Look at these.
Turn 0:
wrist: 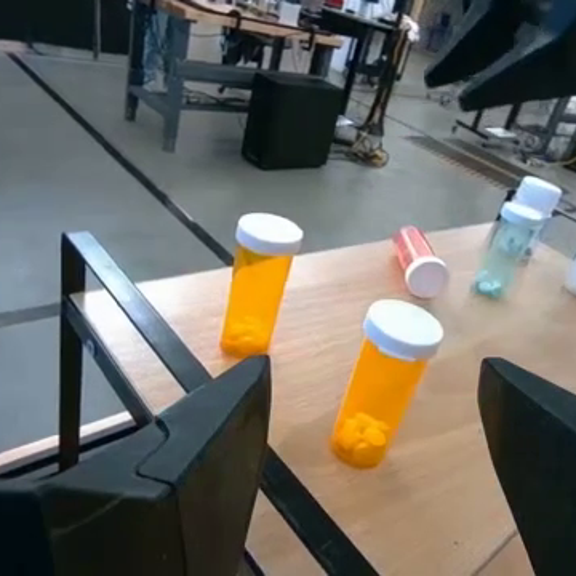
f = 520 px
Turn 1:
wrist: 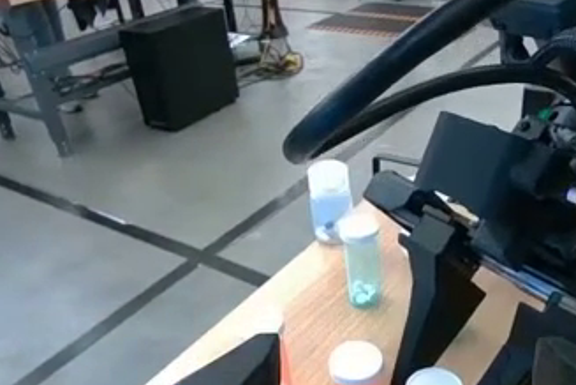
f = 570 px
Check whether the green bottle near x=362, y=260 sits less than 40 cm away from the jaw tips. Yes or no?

yes

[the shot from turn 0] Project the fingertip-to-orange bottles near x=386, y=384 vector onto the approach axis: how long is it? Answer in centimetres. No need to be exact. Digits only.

6

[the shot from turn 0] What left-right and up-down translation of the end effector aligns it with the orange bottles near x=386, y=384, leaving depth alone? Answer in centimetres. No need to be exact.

right: 1, then down: 4

